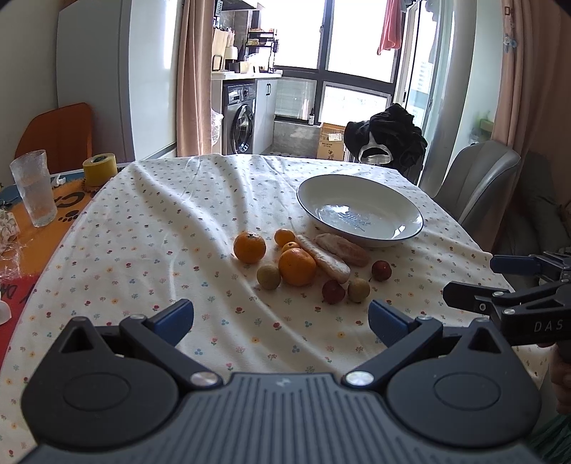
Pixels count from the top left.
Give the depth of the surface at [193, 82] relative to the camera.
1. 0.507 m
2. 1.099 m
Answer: 2
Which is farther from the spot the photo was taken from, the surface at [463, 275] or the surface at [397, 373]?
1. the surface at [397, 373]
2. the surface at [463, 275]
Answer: 2
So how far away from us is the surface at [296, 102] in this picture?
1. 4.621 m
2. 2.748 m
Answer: 2
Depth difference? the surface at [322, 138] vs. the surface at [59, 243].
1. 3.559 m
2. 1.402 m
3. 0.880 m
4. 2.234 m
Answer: 4
